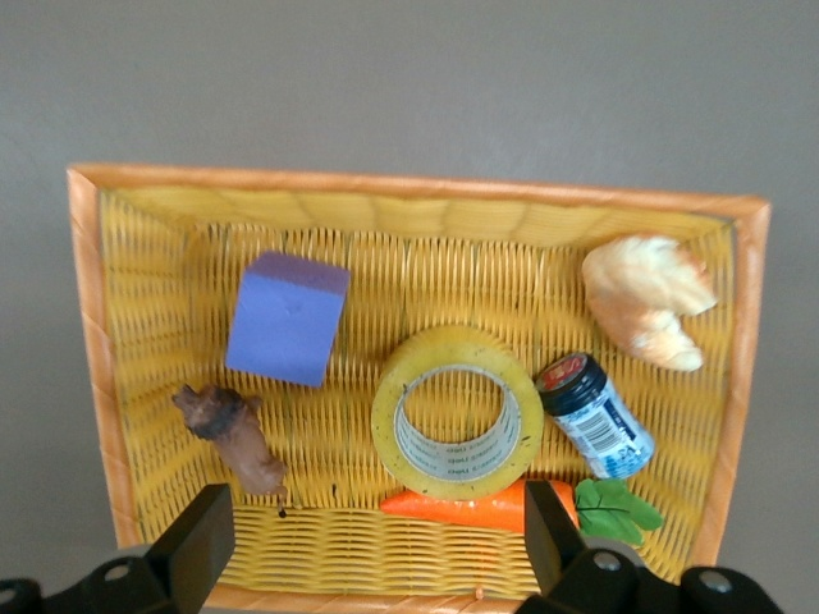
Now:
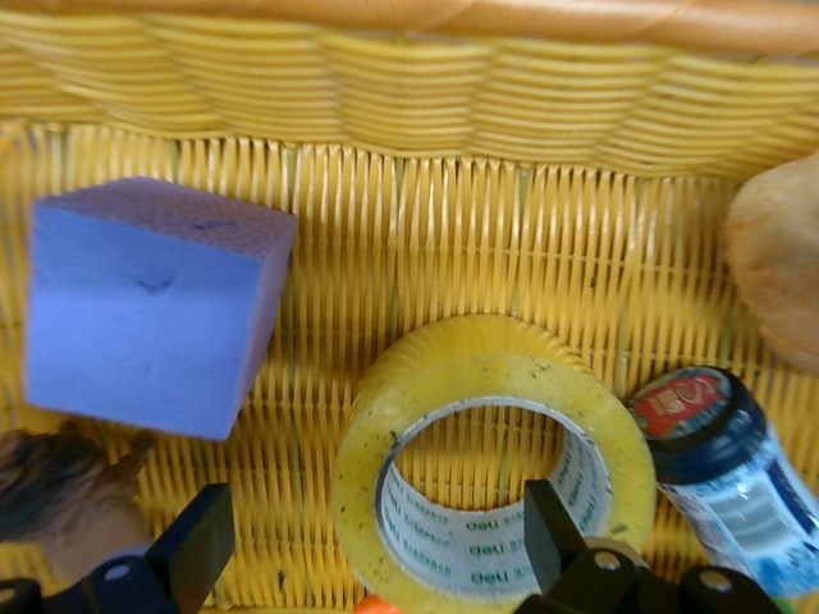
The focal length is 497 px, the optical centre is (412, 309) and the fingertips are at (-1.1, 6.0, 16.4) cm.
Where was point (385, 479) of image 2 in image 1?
[400, 411]
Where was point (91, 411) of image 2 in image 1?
[255, 371]
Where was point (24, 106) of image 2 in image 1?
[210, 216]
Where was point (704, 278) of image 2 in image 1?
[579, 302]
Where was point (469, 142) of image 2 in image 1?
[443, 231]
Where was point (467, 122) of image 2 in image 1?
[441, 223]
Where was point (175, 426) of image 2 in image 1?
[294, 378]
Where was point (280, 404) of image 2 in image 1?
[337, 378]
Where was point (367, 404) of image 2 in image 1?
[391, 370]
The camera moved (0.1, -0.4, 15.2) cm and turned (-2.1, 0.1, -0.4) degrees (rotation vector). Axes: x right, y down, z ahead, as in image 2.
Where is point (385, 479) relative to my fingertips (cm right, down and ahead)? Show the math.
Match in image 1: (400, 411)
Lens distortion: small
Without the rotation = (400, 411) rotated by (2.1, -0.1, 0.4) degrees = (399, 392)
Shift in y = 392 − 479 = -87 px
Pixels from centre = 392 − 309 = 83 px
Depth = (focal length × move down − pixels from centre × move ahead) ÷ shift = (497 × (-0.4) − 83 × 15.2) ÷ (-87) = (-198.8 − 1261.6) ÷ (-87) = -1460.4 ÷ (-87) = 16.8 cm
Right of the camera = (x − centre x) × depth ÷ focal length = (385 − 412) × 16.8 ÷ 497 = -0.9 cm
Down from the camera = (y − centre y) × depth ÷ focal length = (479 − 309) × 16.8 ÷ 497 = 5.7 cm
From the fingertips = (right, down, depth) − fingertips = (-0.9, 5.7, 16.8) − (-1.1, 6.0, 16.4) = (0.2, -0.3, 0.4) cm
If I closed now, would that point be between the fingertips? yes
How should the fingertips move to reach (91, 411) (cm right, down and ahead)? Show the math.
Match in image 1: (255, 371)
Lens distortion: small
Without the rotation = (255, 371) rotated by (2.1, -0.1, 0.4) degrees = (254, 352)
Shift in x = 254 − 91 = 163 px
Pixels from centre = 254 − 412 = -158 px
Depth = (focal length × move right − pixels from centre × move ahead) ÷ shift = (497 × 0.1 − (-158) × 15.2) ÷ 163 = (49.7 − (-2401.6)) ÷ 163 = 2451.3 ÷ 163 = 15.0 cm
Right of the camera = (x − centre x) × depth ÷ focal length = (91 − 412) × 15.0 ÷ 497 = -9.7 cm
Down from the camera = (y − centre y) × depth ÷ focal length = (411 − 309) × 15.0 ÷ 497 = 3.1 cm
From the fingertips = (right, down, depth) − fingertips = (-9.7, 3.1, 15.0) − (-1.1, 6.0, 16.4) = (-8.6, -2.9, -1.4) cm
If I closed now, would that point be between the fingertips? no
